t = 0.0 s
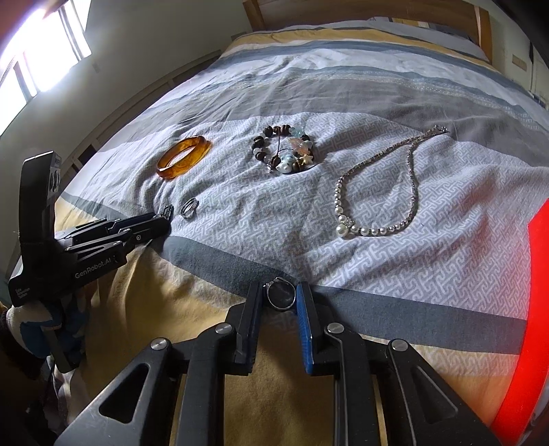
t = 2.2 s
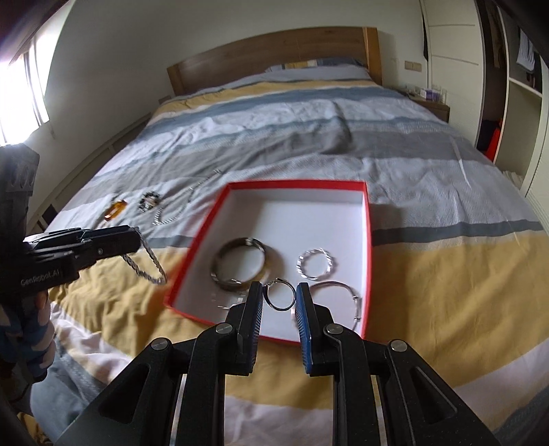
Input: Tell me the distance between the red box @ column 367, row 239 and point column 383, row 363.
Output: 0.162 m
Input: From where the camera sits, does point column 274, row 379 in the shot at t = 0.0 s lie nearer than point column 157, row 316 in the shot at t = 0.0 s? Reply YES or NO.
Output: YES
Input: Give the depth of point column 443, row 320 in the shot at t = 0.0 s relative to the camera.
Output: 0.078 m
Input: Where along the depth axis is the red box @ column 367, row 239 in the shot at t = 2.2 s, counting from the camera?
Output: 0.210 m
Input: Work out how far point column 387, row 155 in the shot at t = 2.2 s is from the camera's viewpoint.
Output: 0.355 m
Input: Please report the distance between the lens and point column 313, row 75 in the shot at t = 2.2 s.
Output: 1.136 m
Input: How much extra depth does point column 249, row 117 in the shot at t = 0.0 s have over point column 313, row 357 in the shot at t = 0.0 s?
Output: 0.181 m
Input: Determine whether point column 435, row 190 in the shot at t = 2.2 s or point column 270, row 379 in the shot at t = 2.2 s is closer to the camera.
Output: point column 270, row 379 in the shot at t = 2.2 s
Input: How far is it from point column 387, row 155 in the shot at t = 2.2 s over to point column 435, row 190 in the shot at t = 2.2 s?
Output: 0.130 m
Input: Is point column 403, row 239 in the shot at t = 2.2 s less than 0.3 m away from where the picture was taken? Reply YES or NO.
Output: YES
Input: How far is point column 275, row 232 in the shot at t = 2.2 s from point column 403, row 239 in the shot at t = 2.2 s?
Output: 0.166 m
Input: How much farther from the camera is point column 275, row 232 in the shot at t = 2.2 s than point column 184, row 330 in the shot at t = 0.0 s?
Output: 0.170 m
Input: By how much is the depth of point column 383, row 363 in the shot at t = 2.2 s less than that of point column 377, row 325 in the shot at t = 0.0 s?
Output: 0.028 m
